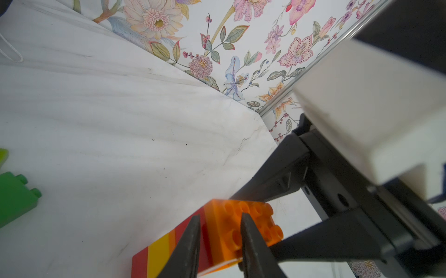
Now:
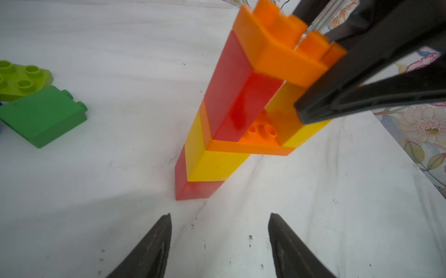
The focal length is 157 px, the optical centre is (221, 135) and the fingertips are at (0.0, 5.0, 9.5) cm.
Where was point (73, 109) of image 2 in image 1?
[26, 200]
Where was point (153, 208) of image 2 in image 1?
out of view
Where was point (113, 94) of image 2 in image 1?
[75, 173]
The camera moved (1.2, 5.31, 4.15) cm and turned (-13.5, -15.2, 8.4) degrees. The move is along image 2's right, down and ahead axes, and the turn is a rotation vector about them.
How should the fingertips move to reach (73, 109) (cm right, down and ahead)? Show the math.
In image 1: (26, 200)
Lens distortion: small, but non-square pixels can throw off triangulation
Depth ≈ 12.9 cm
Right of the camera = (x − centre x) × depth / focal length = (73 − 221) × 12.9 / 157 = -12.2 cm
Down from the camera = (y − centre y) × depth / focal length = (109 − 135) × 12.9 / 157 = -2.1 cm
Offset = (right, down, depth) − fingertips = (-12.2, -2.1, 12.9) − (0.0, 5.0, 9.5) = (-12.2, -7.1, 3.4) cm
Would the fingertips close on that exact spot? no
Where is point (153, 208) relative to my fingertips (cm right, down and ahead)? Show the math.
In image 1: out of view, so can't triangulate
Depth ≈ 13.1 cm
Right of the camera ≈ -5.7 cm
Down from the camera ≈ 5.7 cm
Offset = (right, down, depth) − fingertips = (-5.7, 5.7, 13.1) − (0.0, 5.0, 9.5) = (-5.7, 0.7, 3.6) cm
Would the fingertips close on that exact spot? no
